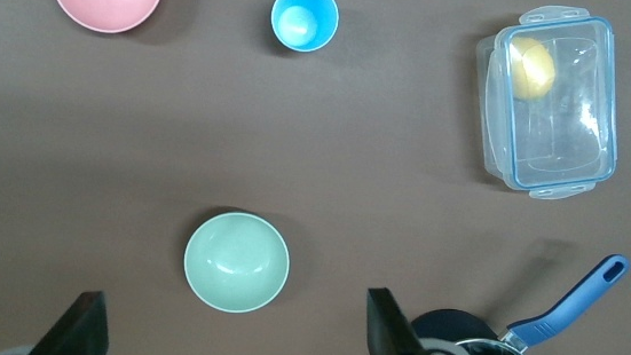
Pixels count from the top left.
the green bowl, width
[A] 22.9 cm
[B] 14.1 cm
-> B
